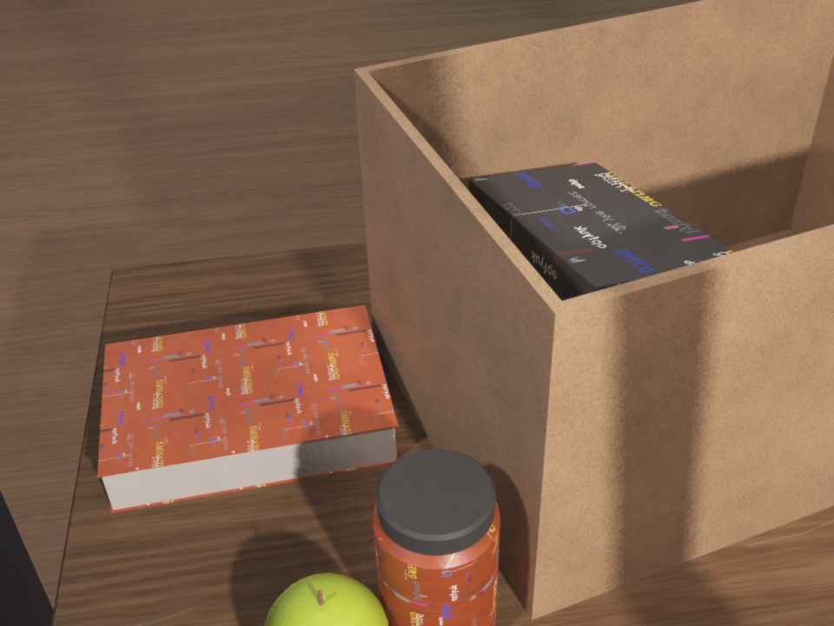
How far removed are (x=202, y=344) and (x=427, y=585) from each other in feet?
0.929

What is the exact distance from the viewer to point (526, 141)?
2.208ft

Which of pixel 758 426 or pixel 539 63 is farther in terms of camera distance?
pixel 539 63

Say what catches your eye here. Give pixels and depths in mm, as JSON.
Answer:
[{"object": "book", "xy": [242, 408], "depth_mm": 637}]

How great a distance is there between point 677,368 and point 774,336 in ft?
0.182

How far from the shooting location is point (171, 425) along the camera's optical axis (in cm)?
62.7

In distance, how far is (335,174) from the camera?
6.967ft

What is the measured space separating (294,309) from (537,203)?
0.801ft

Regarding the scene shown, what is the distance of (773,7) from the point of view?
0.686 metres

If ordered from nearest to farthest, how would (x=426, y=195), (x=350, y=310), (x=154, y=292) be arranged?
1. (x=426, y=195)
2. (x=350, y=310)
3. (x=154, y=292)

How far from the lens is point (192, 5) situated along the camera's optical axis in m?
2.899

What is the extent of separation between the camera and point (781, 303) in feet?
1.524

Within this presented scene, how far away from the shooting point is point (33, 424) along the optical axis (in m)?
1.552

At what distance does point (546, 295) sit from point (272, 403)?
27.4 cm

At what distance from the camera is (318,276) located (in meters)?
0.805

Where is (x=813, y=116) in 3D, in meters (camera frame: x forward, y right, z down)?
(0.765, 0.309, -0.153)

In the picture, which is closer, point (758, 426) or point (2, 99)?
point (758, 426)

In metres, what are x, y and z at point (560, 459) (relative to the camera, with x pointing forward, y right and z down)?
(0.471, 0.069, 0.070)
